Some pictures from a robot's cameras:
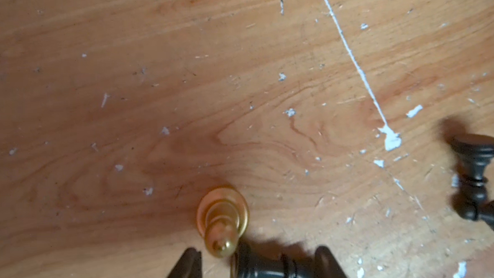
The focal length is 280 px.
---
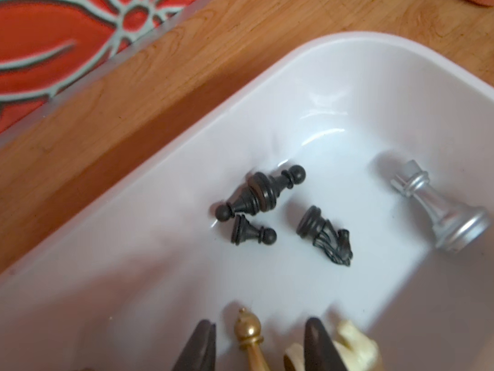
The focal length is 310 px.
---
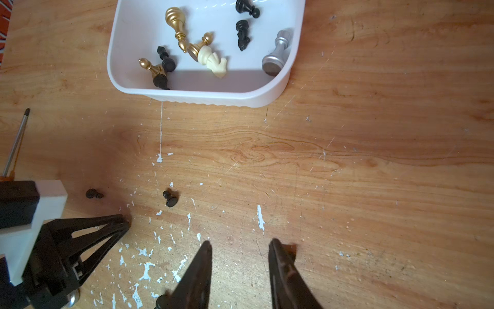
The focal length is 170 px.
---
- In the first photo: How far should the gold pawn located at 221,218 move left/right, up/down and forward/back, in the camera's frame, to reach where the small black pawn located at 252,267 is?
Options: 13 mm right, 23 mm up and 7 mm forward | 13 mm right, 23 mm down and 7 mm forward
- 13 mm right, 23 mm down and 7 mm forward
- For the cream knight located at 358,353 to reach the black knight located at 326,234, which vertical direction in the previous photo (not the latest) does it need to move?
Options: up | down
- up
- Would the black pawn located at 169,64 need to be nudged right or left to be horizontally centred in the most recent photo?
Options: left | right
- right
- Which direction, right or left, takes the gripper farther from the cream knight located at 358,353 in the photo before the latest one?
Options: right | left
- left
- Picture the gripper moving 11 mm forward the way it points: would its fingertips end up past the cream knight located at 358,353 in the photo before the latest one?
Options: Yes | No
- No
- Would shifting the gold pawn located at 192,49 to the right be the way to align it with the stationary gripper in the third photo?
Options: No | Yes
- Yes
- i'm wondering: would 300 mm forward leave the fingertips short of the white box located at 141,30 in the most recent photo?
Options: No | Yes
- No
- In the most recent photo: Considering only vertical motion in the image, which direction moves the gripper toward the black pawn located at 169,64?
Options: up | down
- up
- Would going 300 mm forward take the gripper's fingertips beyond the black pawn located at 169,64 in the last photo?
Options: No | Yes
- Yes
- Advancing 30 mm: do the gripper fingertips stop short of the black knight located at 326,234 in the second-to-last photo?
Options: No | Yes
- Yes
